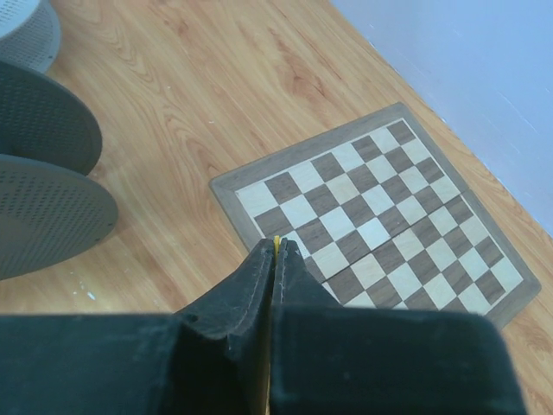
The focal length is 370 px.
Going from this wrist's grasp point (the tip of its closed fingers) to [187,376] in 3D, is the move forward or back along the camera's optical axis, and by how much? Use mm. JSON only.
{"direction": "back", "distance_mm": 105}

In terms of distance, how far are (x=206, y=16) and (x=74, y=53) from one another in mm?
172

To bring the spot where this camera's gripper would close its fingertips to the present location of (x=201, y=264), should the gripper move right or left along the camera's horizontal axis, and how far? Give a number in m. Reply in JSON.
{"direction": "left", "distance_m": 0.070}

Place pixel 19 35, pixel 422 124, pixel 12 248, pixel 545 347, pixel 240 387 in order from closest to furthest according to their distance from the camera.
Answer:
pixel 240 387 < pixel 12 248 < pixel 19 35 < pixel 545 347 < pixel 422 124

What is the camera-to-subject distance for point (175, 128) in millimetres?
411

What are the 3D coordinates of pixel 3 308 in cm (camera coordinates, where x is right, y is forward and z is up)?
(-22.1, 30.4, -8.1)

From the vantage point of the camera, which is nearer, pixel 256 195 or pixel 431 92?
pixel 256 195

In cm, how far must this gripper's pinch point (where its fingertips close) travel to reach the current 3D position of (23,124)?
19.4

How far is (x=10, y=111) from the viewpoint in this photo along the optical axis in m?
0.23

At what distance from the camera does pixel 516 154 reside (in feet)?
1.55

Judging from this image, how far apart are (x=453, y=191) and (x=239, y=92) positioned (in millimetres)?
288

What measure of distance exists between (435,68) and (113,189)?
435 millimetres

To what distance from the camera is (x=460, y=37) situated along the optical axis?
45.2cm

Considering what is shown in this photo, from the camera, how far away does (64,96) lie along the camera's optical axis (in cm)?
23.4

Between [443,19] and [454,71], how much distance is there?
66mm

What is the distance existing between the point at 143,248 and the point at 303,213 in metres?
0.16

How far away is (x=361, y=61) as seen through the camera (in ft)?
1.75

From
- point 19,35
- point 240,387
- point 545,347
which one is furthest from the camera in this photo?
point 545,347

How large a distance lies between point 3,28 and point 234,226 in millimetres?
268

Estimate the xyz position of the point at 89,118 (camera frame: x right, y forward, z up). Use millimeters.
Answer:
(-128, 255, 61)

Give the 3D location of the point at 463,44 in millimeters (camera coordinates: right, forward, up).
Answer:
(235, 454, 205)

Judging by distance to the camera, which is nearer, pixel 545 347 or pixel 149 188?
pixel 149 188

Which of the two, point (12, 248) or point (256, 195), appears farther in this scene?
point (256, 195)

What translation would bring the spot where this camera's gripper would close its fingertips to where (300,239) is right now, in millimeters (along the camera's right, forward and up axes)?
(25, 219, -14)

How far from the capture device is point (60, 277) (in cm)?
32.3

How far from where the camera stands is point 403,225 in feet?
1.34

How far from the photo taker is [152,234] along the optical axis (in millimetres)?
358
